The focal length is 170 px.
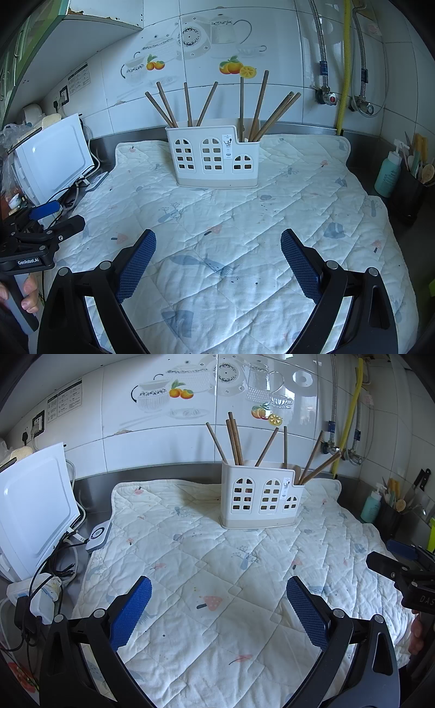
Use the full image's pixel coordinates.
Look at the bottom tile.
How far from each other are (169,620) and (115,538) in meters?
0.232

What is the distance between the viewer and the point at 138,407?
32.1 cm

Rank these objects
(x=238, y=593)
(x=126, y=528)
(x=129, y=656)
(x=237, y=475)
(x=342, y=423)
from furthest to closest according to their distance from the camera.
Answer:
(x=342, y=423) → (x=126, y=528) → (x=237, y=475) → (x=238, y=593) → (x=129, y=656)

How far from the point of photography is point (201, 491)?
45.3 cm

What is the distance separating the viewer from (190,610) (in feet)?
0.689

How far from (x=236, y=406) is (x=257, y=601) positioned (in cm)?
46.3

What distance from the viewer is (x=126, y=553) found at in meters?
0.290

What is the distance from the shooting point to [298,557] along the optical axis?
30.4 centimetres

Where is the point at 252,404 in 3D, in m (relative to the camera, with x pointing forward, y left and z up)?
(0.366, -0.093, 0.350)

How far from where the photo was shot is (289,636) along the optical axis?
177mm

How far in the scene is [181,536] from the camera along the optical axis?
1.126 feet

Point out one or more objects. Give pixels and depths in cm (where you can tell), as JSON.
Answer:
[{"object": "white appliance", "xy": [33, 512]}, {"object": "power strip", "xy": [19, 589]}, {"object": "quilted mat", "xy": [218, 572], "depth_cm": 27.0}, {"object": "white plastic utensil holder", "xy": [261, 497], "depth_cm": 34.0}]

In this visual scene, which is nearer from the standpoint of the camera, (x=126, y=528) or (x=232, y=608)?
(x=232, y=608)

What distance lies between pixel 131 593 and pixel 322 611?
104 millimetres

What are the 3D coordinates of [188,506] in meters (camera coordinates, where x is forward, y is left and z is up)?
(0.450, 0.084, 0.063)

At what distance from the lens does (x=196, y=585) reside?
0.808 ft

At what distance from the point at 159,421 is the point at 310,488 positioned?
20.10 inches

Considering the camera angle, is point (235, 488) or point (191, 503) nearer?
point (235, 488)
